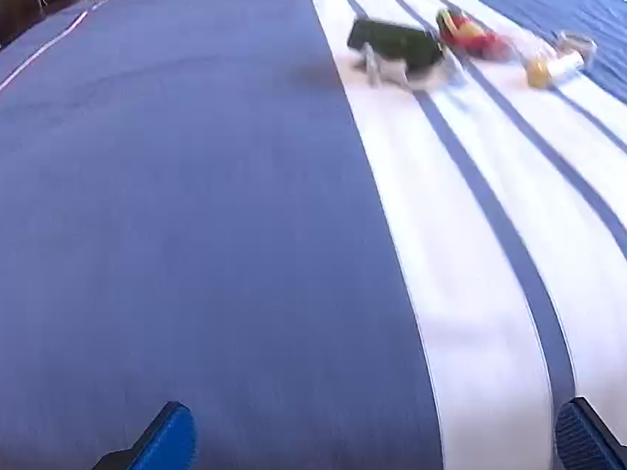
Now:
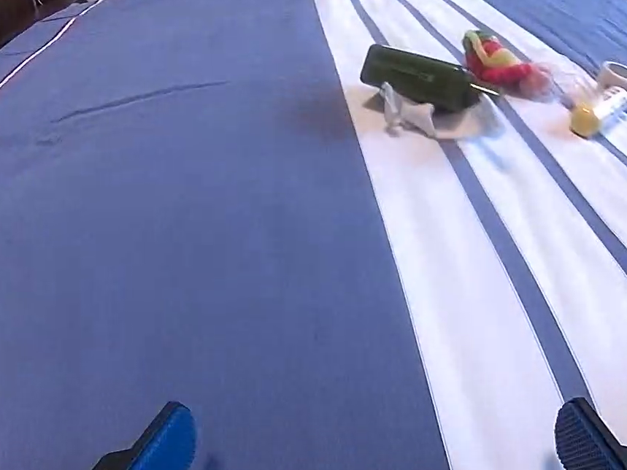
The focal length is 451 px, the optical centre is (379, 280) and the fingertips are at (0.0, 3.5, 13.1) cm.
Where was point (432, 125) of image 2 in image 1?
[406, 79]
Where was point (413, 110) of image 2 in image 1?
[390, 67]
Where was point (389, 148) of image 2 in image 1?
[371, 98]
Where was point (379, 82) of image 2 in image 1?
[362, 44]
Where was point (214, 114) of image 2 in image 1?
[223, 78]
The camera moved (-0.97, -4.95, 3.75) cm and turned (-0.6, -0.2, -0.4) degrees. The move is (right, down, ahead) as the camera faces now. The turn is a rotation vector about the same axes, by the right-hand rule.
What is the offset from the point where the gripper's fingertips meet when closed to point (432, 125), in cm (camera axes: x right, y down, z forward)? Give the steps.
Match in image 1: (406, 79)
Lens distortion: too large to triangulate
Depth ≈ 24.1 cm
Right of the camera ≈ 3.0 cm
Down from the camera ≈ -8.7 cm
Offset = (right, down, depth) - fingertips = (3.0, -8.7, 24.1) - (0.0, 3.5, 13.1) = (3.0, -12.2, 11.0) cm
Between the fingers? no
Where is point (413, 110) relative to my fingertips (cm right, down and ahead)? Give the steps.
Match in image 1: (390, 67)
Lens distortion: too large to triangulate
Depth ≈ 23.9 cm
Right of the camera ≈ 1.9 cm
Down from the camera ≈ -9.5 cm
Offset = (right, down, depth) - fingertips = (1.9, -9.5, 23.9) - (0.0, 3.5, 13.1) = (1.9, -13.0, 10.8) cm
Between the fingers? no
